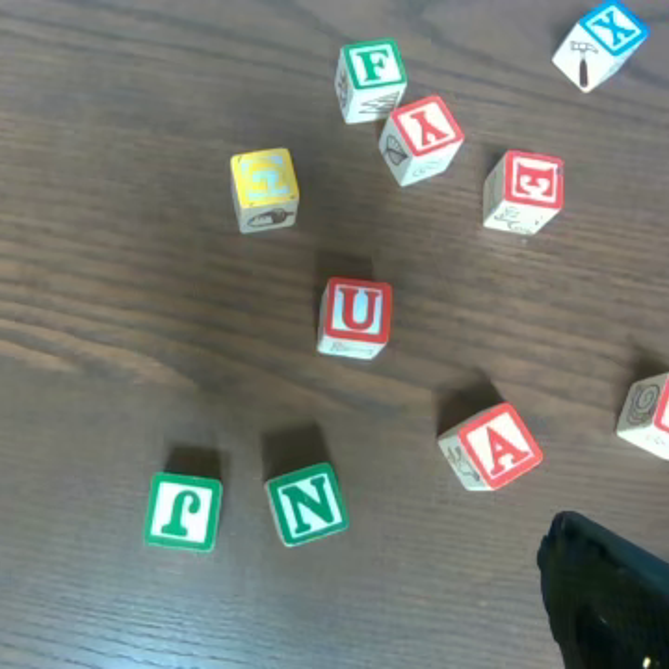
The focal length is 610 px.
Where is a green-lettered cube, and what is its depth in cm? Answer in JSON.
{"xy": [370, 67], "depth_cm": 32.2}
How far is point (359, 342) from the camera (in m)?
0.283
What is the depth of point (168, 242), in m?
0.325
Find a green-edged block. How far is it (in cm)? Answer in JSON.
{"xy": [309, 508], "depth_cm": 25.9}
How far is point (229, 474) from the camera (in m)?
0.292
